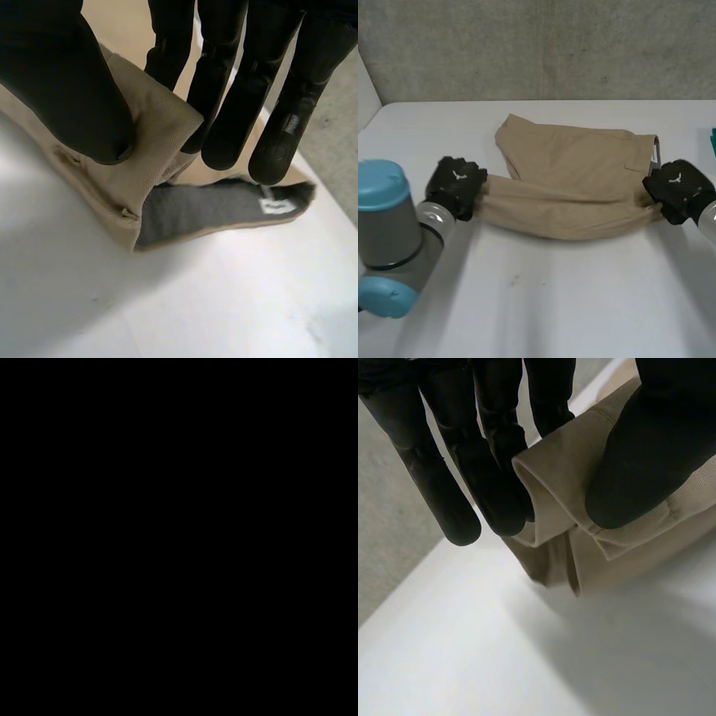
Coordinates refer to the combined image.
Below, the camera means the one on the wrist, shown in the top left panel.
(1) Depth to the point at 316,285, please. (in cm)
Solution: 30.2 centimeters
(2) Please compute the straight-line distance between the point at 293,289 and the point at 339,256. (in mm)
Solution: 178 millimeters
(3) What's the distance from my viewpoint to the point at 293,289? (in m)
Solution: 0.267 meters
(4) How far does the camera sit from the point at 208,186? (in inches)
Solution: 10.4 inches
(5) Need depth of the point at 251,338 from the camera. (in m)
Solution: 0.195 meters
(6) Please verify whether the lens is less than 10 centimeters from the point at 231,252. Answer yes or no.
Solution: no
